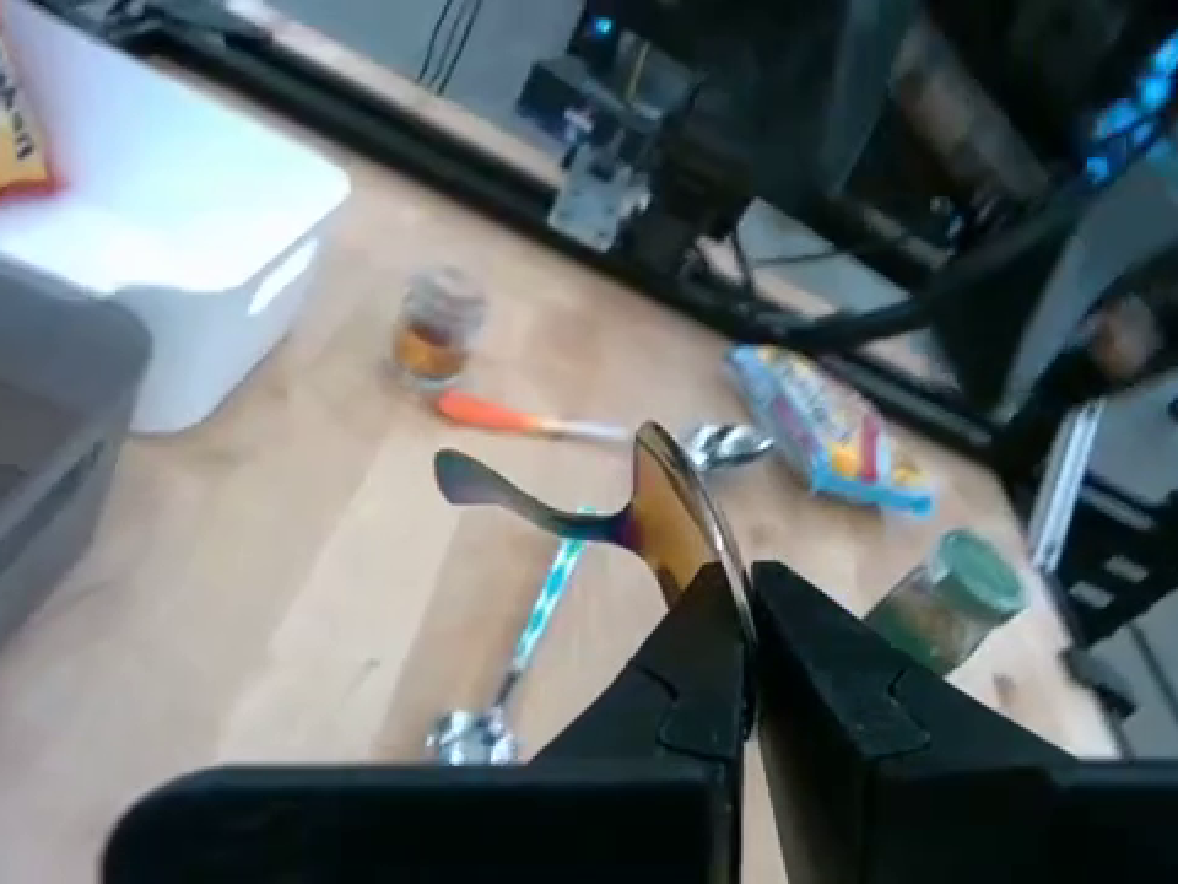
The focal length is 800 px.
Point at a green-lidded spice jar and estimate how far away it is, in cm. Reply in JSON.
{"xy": [958, 597], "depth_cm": 33.0}
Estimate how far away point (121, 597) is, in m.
0.266
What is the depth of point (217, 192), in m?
0.379
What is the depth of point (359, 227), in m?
0.497
